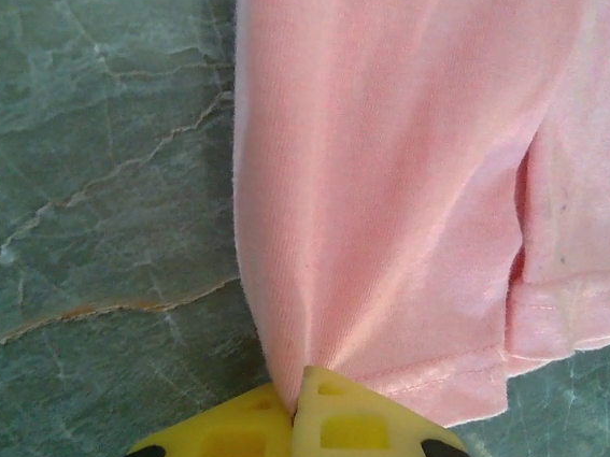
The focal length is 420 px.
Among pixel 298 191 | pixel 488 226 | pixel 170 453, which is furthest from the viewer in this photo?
pixel 488 226

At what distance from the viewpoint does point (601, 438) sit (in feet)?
0.578

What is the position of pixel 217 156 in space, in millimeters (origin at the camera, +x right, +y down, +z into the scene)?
(-17, -14, 84)

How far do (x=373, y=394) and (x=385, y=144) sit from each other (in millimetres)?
52

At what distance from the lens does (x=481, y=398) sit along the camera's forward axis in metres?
0.117

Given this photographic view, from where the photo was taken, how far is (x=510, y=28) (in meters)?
0.101

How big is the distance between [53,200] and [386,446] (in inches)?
2.75

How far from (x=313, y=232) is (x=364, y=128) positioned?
25mm

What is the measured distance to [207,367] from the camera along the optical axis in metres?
0.093

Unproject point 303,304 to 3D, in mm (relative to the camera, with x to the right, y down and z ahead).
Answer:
(0, 16, 86)

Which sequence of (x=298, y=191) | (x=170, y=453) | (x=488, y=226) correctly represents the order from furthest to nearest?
(x=488, y=226), (x=298, y=191), (x=170, y=453)

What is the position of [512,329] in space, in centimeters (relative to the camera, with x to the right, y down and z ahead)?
(5.8, 2.8, 12.0)

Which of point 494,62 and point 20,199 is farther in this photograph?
point 494,62

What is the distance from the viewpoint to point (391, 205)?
9.7 centimetres

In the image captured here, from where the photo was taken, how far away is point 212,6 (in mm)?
77

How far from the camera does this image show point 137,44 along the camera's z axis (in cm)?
7.3

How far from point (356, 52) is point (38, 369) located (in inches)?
3.46

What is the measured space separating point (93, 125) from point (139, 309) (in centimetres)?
3.6

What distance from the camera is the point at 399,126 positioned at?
0.095m

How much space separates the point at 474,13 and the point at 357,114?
3.7 cm

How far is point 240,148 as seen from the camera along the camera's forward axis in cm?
7.9

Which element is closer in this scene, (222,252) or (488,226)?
(222,252)
